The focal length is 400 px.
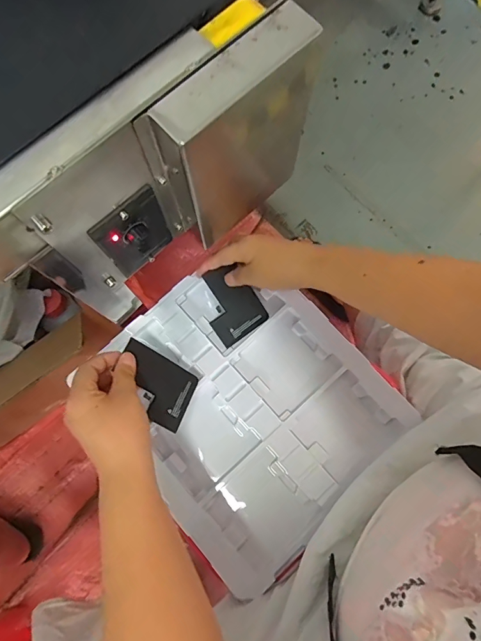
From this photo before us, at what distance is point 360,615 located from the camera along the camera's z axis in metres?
0.303

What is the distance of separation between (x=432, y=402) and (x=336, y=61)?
1.045 metres

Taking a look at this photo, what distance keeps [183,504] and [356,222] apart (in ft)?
2.773

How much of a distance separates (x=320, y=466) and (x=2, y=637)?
82.6 cm

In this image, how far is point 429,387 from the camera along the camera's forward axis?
50.0cm

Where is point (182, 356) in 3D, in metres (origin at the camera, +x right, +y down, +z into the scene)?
(-0.069, 0.043, 0.479)

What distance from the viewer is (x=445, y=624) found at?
20.2 centimetres

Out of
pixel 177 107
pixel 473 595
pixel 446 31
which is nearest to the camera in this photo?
pixel 473 595

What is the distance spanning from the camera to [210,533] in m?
0.437

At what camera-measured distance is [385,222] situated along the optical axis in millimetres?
1048

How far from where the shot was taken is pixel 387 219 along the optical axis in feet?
3.446

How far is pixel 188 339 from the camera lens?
479 millimetres

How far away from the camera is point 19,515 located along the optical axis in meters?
0.885

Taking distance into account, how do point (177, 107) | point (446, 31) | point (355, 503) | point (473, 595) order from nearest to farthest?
point (473, 595) < point (177, 107) < point (355, 503) < point (446, 31)

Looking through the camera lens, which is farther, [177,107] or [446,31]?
[446,31]

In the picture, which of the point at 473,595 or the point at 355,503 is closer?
the point at 473,595

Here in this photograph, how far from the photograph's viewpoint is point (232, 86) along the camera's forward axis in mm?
249

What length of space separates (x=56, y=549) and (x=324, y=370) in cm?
80.1

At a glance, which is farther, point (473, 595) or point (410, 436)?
point (410, 436)

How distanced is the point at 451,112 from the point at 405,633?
4.215 ft

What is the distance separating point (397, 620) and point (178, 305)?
0.362 meters

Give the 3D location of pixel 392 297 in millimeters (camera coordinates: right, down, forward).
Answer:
(128, -19, 340)

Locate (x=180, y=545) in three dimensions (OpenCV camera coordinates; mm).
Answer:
(-45, 168, 301)
